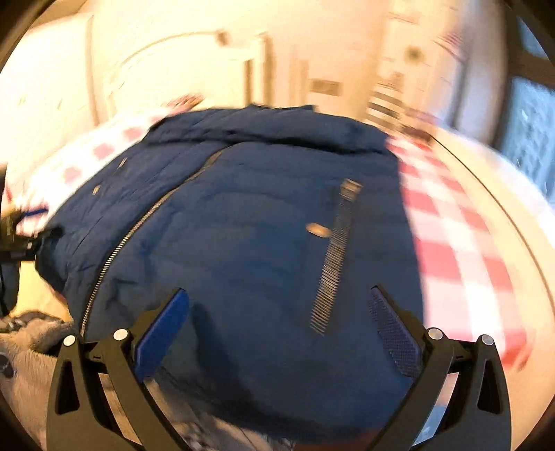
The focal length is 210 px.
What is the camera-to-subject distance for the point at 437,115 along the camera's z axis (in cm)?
42.4

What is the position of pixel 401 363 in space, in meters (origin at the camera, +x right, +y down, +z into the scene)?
(0.050, 0.054, 0.064)

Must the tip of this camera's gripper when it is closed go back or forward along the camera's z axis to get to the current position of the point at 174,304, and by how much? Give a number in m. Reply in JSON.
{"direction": "back", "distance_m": 0.038}

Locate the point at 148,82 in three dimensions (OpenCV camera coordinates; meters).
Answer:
(-1.007, -1.137, 1.121)

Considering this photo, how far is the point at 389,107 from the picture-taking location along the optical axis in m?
0.745

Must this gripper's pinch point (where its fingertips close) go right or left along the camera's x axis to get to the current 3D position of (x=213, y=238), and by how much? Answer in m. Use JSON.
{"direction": "left", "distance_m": 0.056}

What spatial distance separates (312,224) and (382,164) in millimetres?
169

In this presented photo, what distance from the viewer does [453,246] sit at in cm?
19.6

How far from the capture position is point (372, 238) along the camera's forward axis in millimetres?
178

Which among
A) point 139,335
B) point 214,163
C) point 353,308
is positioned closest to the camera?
point 139,335

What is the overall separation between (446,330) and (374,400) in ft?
0.310

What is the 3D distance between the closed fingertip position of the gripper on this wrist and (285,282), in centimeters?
1.4

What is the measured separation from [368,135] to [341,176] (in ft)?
0.504

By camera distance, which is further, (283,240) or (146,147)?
(146,147)

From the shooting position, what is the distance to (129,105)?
4.193 feet

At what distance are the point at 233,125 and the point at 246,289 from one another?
0.999 ft

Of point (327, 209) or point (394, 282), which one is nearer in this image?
point (394, 282)

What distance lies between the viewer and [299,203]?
0.680ft

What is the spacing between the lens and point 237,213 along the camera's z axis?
19.5cm

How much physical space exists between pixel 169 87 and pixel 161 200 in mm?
1521

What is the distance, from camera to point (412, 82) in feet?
1.390

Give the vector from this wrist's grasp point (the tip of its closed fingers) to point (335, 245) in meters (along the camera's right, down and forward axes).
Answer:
(0.046, -0.023, 0.043)

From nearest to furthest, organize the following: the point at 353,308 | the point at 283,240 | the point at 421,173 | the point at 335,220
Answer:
1. the point at 353,308
2. the point at 283,240
3. the point at 335,220
4. the point at 421,173

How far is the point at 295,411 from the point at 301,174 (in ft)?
0.754

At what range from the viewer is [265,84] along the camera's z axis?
1.071m

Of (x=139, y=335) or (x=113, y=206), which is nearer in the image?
(x=139, y=335)

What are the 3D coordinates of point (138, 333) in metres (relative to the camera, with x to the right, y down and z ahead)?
(-0.056, 0.041, 0.063)
